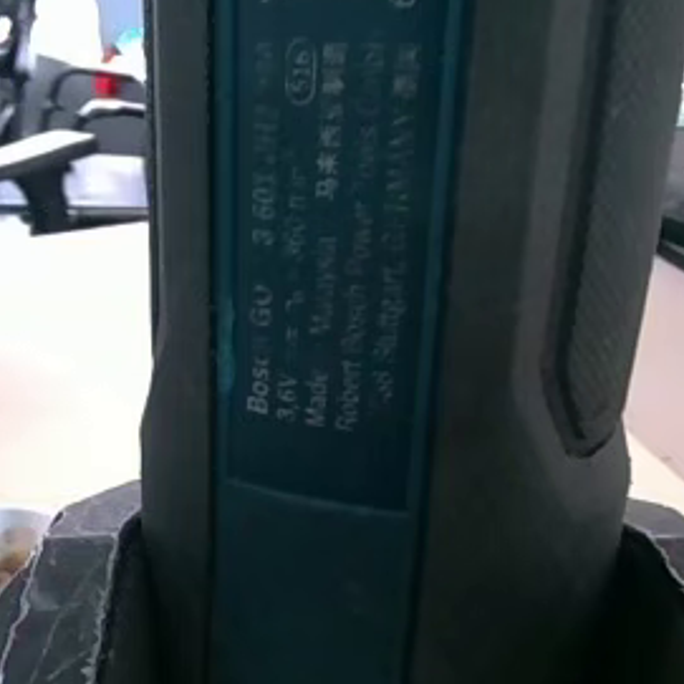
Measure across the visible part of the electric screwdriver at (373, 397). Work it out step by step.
Real size ≈ 3.2 cm
Opposite edges: (150, 397), (624, 399)
Apparent size = √((624 − 150)² + (399 − 397)²) = 474 px
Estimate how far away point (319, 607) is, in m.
0.069
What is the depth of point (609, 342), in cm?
6.5
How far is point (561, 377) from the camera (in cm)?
6.4
